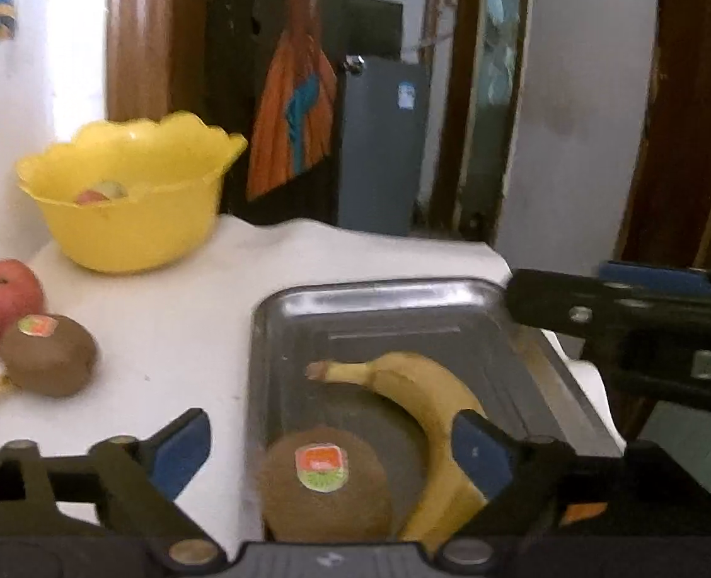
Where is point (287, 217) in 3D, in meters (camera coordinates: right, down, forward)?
(-0.163, -0.174, 1.118)

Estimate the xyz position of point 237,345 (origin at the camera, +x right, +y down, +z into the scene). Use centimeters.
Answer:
(-8.1, 3.9, 31.5)

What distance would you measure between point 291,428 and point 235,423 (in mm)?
34

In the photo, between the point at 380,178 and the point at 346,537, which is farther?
the point at 380,178

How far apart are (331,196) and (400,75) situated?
653 mm

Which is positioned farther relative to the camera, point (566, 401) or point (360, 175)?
point (360, 175)

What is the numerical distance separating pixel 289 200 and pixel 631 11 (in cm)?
95.9

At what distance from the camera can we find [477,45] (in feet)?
6.649

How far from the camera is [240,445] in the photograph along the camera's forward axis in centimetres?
23.4

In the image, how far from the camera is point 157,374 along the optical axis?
0.276m

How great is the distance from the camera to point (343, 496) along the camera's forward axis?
0.541ft

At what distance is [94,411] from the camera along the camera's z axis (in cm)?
23.8

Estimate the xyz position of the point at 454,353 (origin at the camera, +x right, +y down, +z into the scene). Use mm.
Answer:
(67, 44, 311)

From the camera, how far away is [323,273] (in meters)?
0.425

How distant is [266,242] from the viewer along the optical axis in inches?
18.61

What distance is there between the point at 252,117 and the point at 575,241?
0.879 meters

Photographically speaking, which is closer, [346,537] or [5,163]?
[346,537]

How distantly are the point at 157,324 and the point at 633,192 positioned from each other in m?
0.905

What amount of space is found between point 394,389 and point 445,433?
0.049 meters

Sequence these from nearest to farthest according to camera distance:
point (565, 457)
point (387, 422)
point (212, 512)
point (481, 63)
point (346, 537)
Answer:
point (565, 457), point (346, 537), point (212, 512), point (387, 422), point (481, 63)

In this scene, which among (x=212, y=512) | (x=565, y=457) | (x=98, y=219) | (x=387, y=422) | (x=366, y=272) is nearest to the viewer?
(x=565, y=457)

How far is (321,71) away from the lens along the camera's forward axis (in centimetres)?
113.0

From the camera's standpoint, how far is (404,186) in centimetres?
195.9
